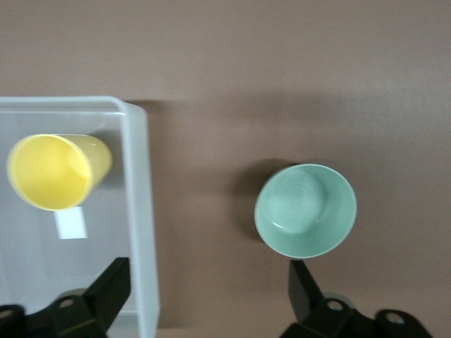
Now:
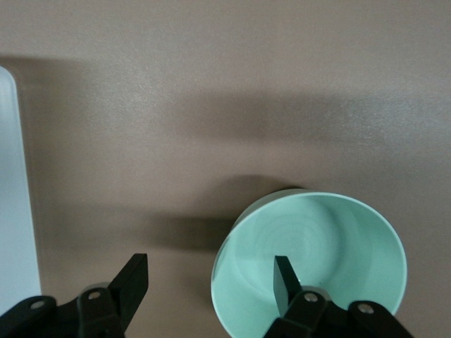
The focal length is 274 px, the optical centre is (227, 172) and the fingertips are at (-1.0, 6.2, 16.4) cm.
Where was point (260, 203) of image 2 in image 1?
[277, 171]
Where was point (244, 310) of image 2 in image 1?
[273, 235]
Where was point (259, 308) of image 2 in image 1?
[280, 235]
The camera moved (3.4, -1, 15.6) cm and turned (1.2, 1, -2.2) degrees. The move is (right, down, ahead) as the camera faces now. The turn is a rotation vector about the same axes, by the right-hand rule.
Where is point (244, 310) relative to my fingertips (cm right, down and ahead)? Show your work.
Same point in image 1: (273, 235)
Lens distortion: small
With the camera's turn undone = (273, 235) rotated by (-1.2, -1, 2.2) degrees = (266, 243)
Disparity in y = 243 - 310 = -67 px
Pixels from centre = 243 - 172 = 71 px
Depth = (focal length * move down - pixels from centre * move ahead) / disparity = (274 * (-1) - 71 * 15.6) / (-67) = (-274 - 1107.6) / (-67) = -1381.6 / (-67) = 20.6 cm
Right of the camera = (x - centre x) * depth / focal length = (244 - 227) * 20.6 / 274 = 1.3 cm
Down from the camera = (y - centre y) * depth / focal length = (310 - 172) * 20.6 / 274 = 10.4 cm
From the fingertips = (right, down, depth) - fingertips = (1.3, 10.4, 20.6) - (-1.0, 6.2, 16.4) = (2.3, 4.2, 4.2) cm
Between the fingers? no
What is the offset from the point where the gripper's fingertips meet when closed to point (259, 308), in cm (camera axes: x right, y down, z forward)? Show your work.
Same point in image 1: (280, 235)
Lens distortion: small
With the camera's turn undone = (280, 235) rotated by (-1.2, -1, 2.2) degrees = (273, 243)
Disparity in y = 243 - 308 = -65 px
Pixels from centre = 243 - 172 = 71 px
Depth = (focal length * move down - pixels from centre * move ahead) / disparity = (274 * (-1) - 71 * 15.6) / (-65) = (-274 - 1107.6) / (-65) = -1381.6 / (-65) = 21.3 cm
Right of the camera ~ 2.5 cm
Down from the camera ~ 10.8 cm
From the fingertips = (right, down, depth) - fingertips = (2.5, 10.8, 21.3) - (-1.0, 6.2, 16.4) = (3.5, 4.6, 4.9) cm
Between the fingers? no
